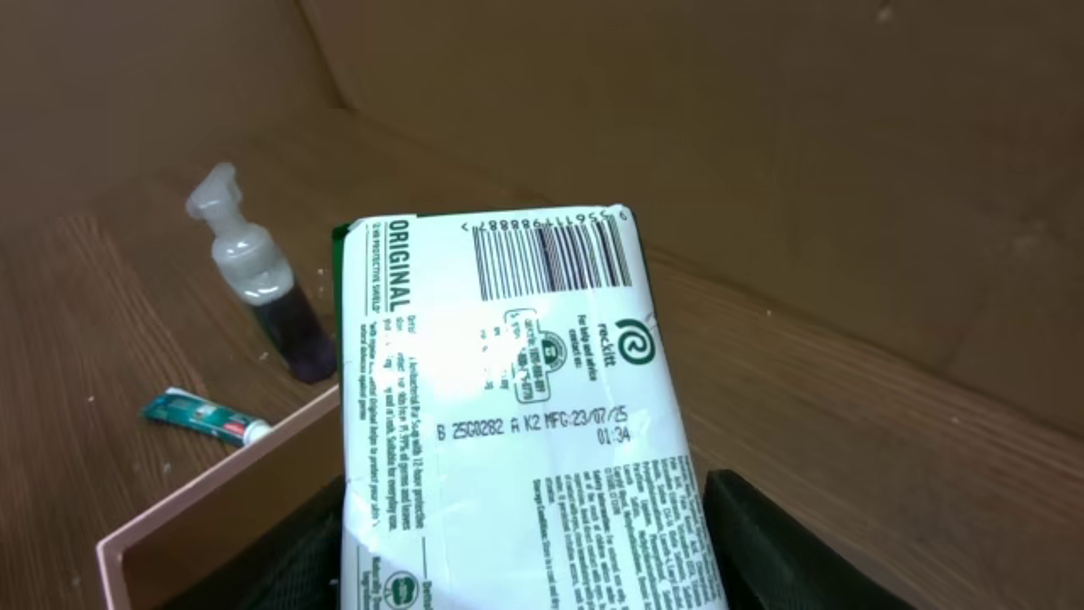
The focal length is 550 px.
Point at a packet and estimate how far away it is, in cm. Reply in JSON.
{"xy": [520, 507], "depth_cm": 7.3}
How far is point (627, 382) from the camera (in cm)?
8.1
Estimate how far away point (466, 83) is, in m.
0.60
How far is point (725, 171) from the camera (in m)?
0.42
